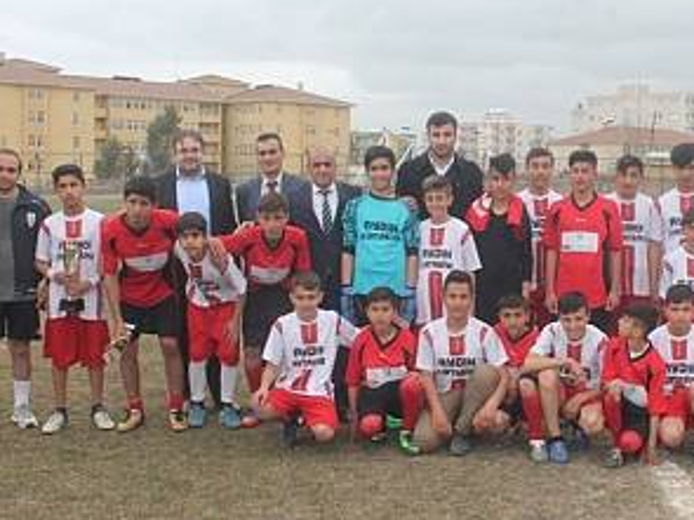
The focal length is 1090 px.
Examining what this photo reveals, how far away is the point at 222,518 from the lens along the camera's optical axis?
4760 mm

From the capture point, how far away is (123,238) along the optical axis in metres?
6.52

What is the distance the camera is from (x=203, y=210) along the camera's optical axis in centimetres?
683

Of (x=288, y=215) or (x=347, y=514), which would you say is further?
(x=288, y=215)

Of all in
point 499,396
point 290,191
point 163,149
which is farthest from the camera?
point 163,149

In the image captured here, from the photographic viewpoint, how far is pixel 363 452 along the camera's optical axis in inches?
232

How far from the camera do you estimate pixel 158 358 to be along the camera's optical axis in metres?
9.16

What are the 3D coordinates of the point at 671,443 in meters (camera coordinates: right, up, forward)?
(1.69, -0.96, 5.54)

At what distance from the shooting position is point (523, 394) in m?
5.69

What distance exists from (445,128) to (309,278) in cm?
130

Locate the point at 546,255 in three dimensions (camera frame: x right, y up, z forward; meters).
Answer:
(1.20, 0.03, 6.49)

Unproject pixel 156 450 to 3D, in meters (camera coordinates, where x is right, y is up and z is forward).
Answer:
(-1.00, -1.02, 6.02)

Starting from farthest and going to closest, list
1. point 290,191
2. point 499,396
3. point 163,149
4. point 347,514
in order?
point 163,149 → point 290,191 → point 499,396 → point 347,514

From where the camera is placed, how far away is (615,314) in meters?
6.61

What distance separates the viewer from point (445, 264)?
6450 millimetres

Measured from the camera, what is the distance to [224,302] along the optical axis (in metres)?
6.52

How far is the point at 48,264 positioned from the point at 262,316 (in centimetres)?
124

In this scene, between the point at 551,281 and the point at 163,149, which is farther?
the point at 163,149

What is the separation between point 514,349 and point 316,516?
183 cm

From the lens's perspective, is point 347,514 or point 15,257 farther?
point 15,257

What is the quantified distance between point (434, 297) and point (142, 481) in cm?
205

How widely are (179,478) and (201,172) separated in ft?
7.07

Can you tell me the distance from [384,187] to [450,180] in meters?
0.59
